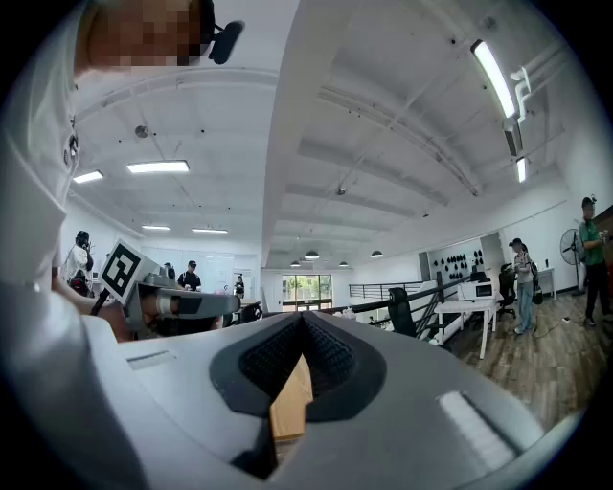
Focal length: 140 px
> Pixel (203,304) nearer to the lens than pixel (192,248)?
Yes.
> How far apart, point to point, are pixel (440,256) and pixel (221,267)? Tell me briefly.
The distance is about 9.4 metres.
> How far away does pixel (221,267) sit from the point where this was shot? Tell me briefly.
Maybe 5.2 metres.
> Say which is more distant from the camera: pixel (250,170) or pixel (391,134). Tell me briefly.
Pixel (250,170) is further away.
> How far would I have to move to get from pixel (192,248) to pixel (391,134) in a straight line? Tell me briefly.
Close to 7.1 metres.
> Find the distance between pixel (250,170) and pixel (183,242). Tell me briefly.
Close to 4.4 metres.
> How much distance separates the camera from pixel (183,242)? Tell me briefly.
4.9 metres.
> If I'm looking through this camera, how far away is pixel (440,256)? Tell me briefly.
It's 5.1 metres away.
